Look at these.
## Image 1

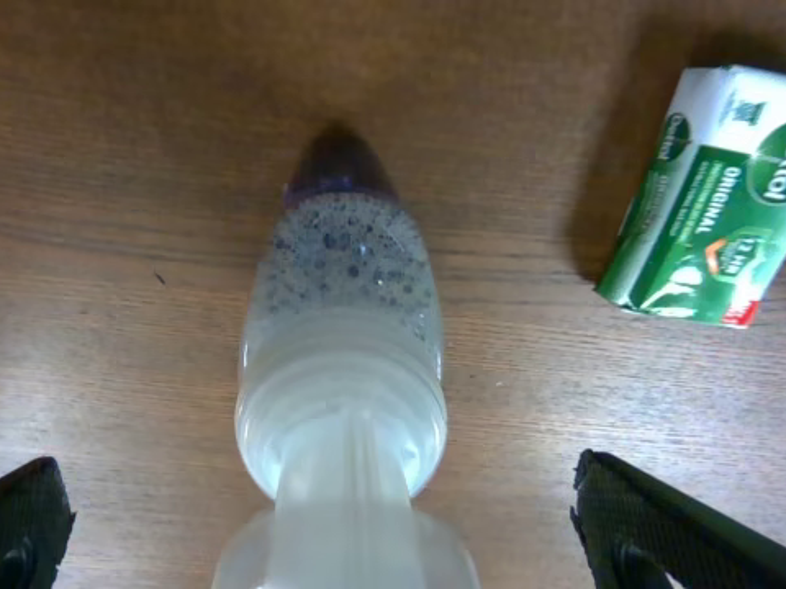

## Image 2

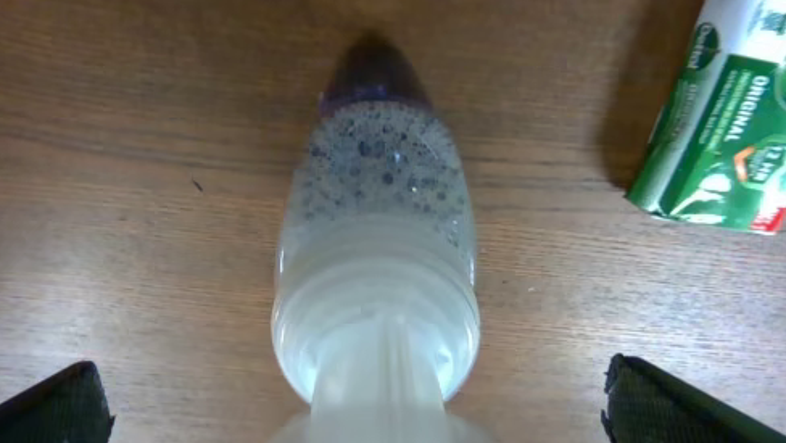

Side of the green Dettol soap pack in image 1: right.
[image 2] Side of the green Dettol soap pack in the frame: right.
